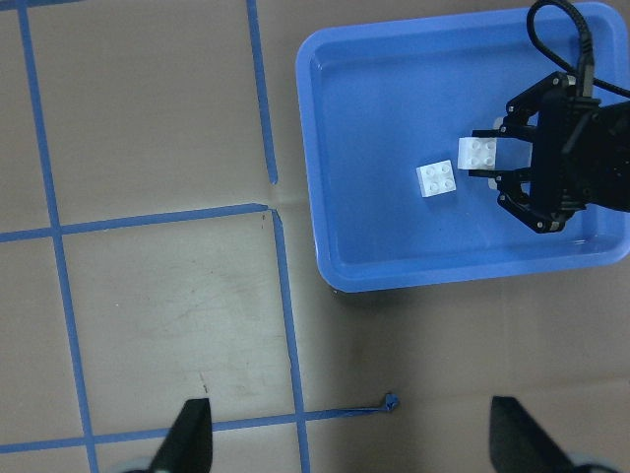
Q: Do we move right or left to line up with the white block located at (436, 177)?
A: Right.
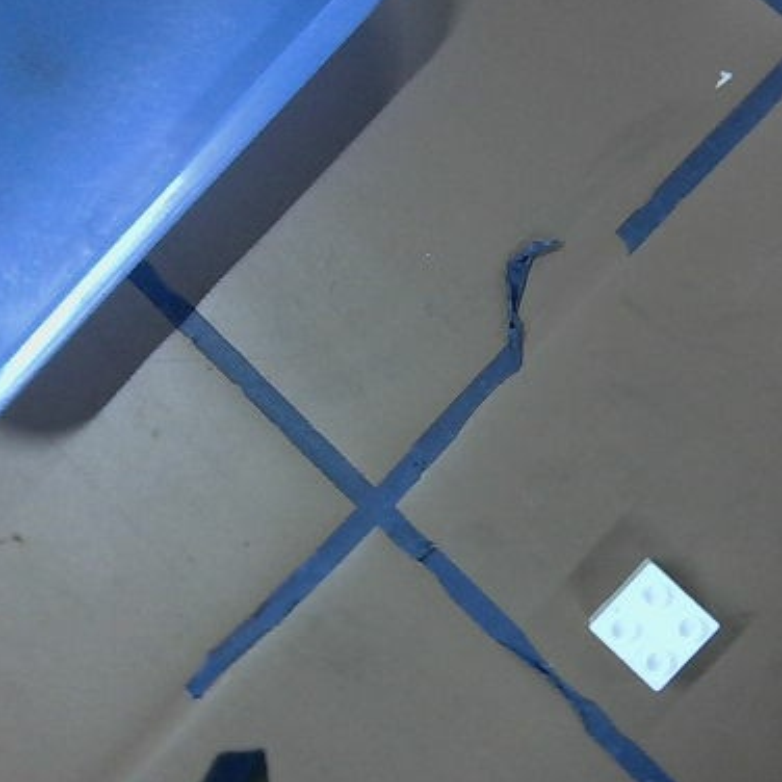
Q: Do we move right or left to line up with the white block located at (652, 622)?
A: Right.
